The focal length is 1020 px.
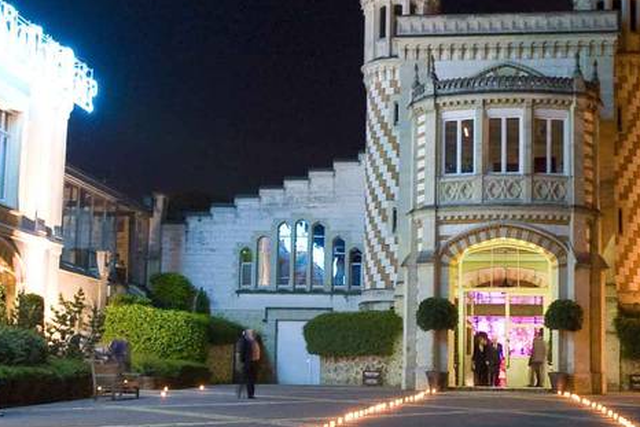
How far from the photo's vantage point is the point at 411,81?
124ft

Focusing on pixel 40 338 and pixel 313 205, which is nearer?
pixel 40 338

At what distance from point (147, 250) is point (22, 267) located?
14.0m

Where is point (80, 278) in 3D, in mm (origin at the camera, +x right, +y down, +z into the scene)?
(-8922, 2420, 38169)

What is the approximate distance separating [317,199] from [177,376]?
13980mm

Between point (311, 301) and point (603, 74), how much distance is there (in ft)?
50.2

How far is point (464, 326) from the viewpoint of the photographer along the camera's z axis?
3292 centimetres

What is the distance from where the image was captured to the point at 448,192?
3231 centimetres

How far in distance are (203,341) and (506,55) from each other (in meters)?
15.2

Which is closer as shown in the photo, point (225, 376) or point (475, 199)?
point (475, 199)

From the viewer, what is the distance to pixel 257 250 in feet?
147

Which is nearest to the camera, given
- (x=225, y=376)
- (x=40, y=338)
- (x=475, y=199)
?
(x=40, y=338)

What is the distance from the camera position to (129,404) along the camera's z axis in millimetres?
22541

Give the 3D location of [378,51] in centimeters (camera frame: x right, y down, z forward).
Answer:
(231, -637, 4034)

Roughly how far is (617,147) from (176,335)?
57.9ft

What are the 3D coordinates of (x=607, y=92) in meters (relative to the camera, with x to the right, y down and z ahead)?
(10.53, -4.42, 37.05)

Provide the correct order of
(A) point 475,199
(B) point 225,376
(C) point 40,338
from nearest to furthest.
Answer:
(C) point 40,338, (A) point 475,199, (B) point 225,376

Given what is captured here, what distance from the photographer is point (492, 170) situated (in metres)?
32.2

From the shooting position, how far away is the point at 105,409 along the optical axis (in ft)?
67.3

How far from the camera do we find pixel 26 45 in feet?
104

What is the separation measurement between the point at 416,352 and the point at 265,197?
1485 centimetres

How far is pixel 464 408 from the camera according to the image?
22.0 metres

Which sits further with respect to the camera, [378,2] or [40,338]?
[378,2]
